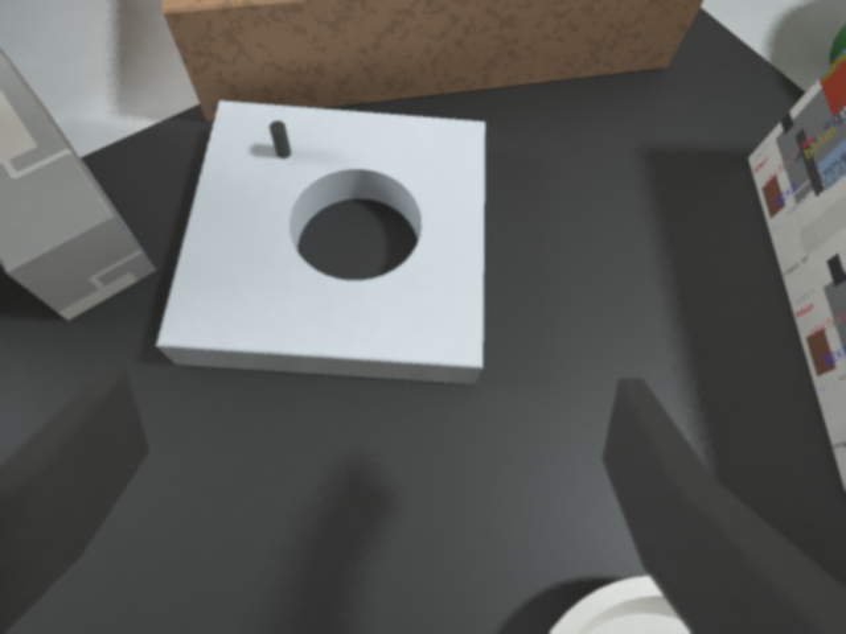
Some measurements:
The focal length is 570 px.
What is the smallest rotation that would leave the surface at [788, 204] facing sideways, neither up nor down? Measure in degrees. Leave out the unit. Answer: 0
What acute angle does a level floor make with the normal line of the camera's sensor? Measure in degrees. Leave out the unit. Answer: 66
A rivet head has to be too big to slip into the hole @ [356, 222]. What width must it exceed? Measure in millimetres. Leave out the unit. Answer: 42
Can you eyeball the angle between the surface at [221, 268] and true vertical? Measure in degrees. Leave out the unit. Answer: 90
